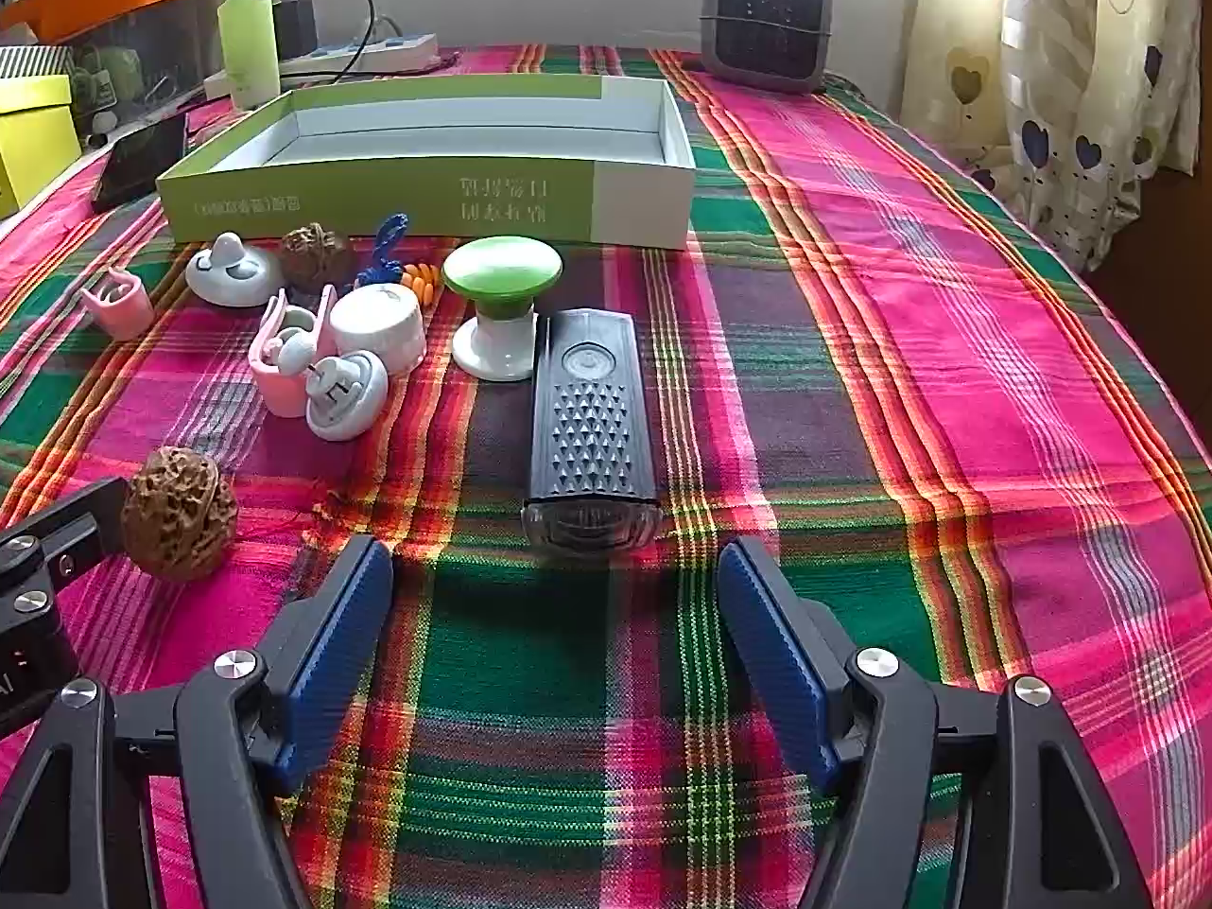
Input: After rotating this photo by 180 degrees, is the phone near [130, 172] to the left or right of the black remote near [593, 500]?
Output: Right.
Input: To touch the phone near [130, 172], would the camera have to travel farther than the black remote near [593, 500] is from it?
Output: Yes.
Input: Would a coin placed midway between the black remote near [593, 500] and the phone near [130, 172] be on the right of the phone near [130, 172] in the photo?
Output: Yes.
